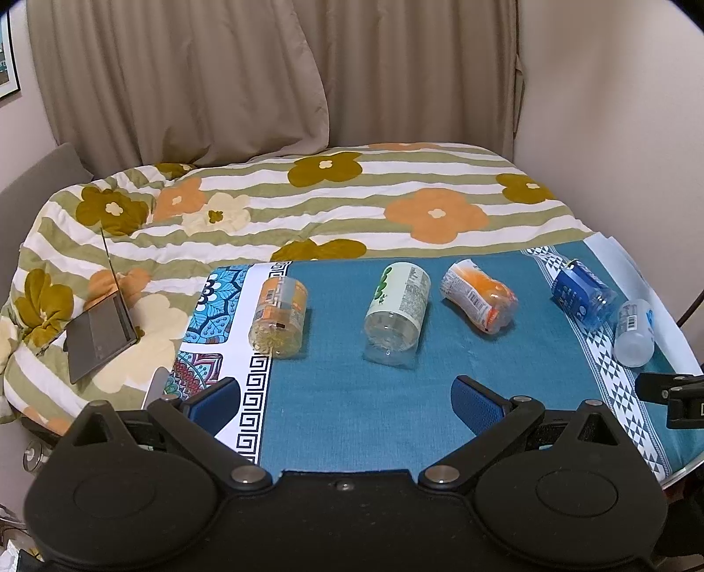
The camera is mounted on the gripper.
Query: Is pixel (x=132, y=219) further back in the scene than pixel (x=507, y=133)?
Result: no
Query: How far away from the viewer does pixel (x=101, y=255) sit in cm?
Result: 84.4 centimetres
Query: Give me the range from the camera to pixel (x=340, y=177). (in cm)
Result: 105.1 centimetres
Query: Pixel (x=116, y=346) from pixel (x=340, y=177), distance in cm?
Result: 85.4 centimetres
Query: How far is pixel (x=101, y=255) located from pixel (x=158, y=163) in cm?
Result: 73.5 centimetres
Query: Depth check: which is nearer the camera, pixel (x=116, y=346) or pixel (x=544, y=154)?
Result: pixel (x=116, y=346)
